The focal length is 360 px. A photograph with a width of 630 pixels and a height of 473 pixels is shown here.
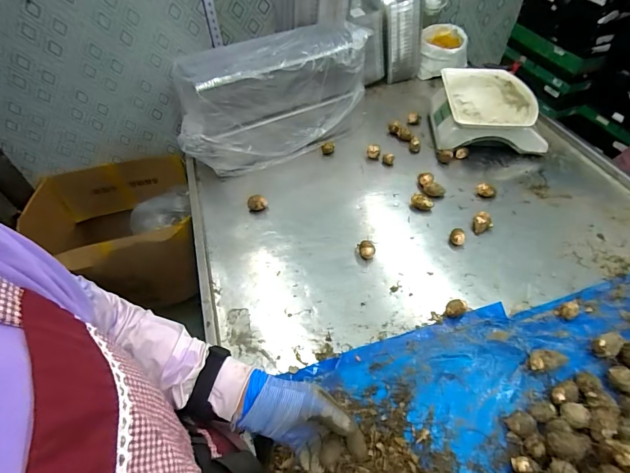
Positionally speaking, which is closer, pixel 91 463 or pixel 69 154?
pixel 91 463

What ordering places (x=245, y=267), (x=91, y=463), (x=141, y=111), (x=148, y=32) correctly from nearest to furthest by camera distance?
(x=91, y=463) → (x=245, y=267) → (x=148, y=32) → (x=141, y=111)

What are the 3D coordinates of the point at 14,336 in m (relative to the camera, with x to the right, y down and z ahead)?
(-0.185, 0.061, 0.221)

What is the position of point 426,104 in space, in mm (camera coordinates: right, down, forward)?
(379, -446, 1223)

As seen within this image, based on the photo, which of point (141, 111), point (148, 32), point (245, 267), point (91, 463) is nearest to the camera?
point (91, 463)

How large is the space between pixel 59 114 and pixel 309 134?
3.114 feet

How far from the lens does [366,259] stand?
0.798 metres

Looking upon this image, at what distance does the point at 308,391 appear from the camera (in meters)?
0.433

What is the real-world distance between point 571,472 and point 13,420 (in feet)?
2.076

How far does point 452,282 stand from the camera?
29.90 inches

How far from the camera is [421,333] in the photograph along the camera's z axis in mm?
689

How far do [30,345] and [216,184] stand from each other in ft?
2.658

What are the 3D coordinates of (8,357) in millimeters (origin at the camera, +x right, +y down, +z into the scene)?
(-180, 71, 212)

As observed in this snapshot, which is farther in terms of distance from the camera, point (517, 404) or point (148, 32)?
point (148, 32)

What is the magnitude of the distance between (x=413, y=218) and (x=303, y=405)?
0.573 meters

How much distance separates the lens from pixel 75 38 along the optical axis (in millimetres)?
1142

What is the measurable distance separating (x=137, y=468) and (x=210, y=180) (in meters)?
0.855

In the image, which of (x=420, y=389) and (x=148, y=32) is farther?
(x=148, y=32)

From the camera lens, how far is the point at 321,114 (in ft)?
3.247

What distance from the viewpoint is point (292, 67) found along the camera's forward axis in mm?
873

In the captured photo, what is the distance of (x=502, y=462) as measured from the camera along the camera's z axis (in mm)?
551

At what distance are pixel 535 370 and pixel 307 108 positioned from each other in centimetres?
77.7

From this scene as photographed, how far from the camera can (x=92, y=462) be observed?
210 millimetres
